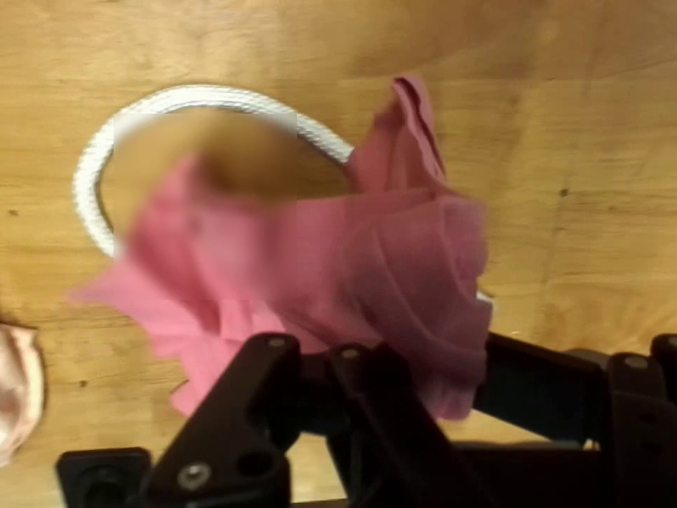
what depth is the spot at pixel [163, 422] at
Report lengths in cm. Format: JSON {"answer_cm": 44}
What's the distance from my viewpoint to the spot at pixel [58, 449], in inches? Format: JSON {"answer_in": 17}
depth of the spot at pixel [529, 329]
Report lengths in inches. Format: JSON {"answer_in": 17}
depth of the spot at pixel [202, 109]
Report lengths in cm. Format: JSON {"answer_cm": 33}
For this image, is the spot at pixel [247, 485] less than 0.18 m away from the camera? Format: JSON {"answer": true}
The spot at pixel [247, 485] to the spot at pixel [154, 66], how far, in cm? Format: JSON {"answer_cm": 30}
